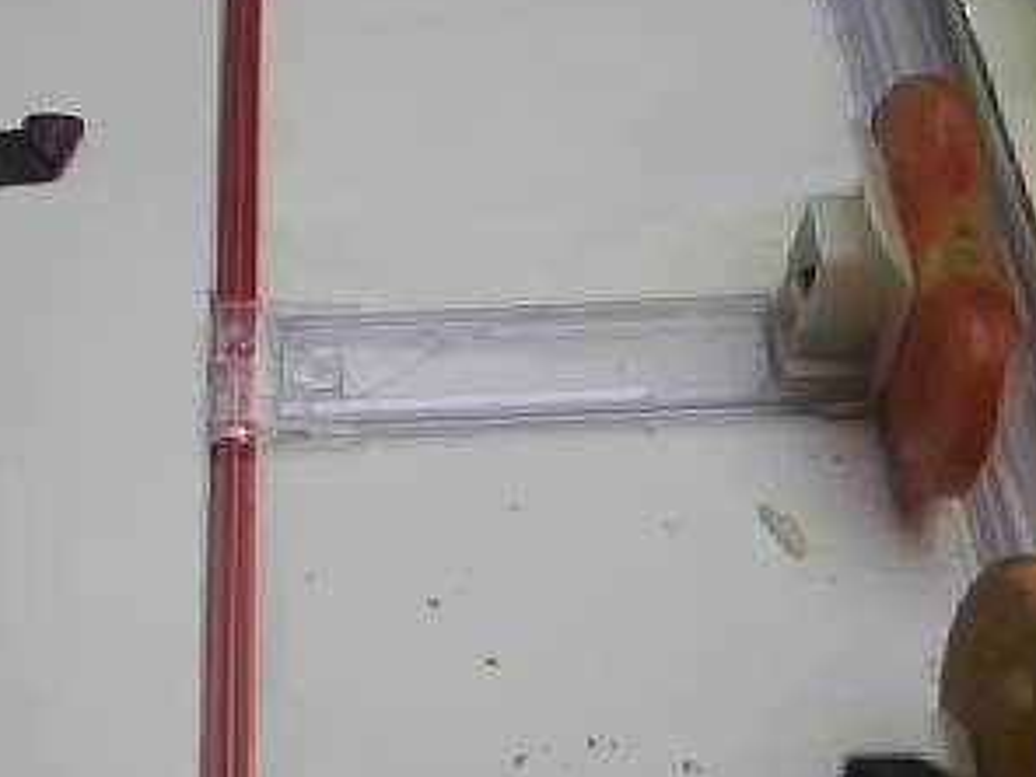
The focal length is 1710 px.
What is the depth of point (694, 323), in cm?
41.1
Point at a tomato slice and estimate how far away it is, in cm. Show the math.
Pixel: (939, 393)
Edges: (919, 503), (970, 270)
Size in the image = √((970 − 919)² + (503 − 270)²) = 239 px
Real size ≈ 4.9 cm
Depth = focal length × real size ÷ size in the image = 1710 × 4.9 ÷ 239 = 35.1 cm
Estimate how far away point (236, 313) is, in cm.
42.2
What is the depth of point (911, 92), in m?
0.37
